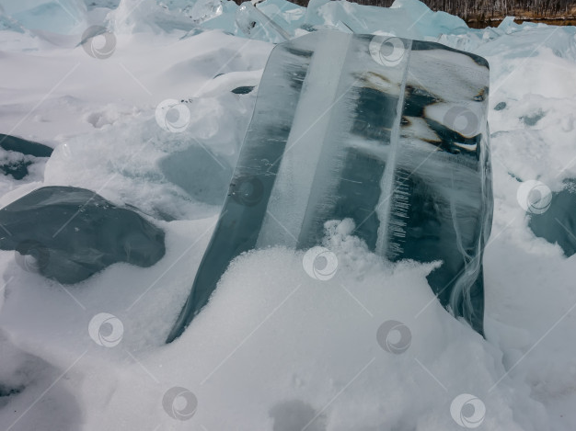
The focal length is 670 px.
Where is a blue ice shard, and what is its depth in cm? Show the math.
Location: (364, 160)
Endpoints: (229, 190), (486, 135)
Apparent span = √((486 − 229)² + (190 − 135)²) = 263 px
Physical span ≈ 60.0 cm
Depth = focal length × physical span / apparent span = 670 × 60.0 / 263 = 152.9 cm
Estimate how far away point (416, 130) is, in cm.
157.5
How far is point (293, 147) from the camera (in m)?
1.51
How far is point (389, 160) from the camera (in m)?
1.52
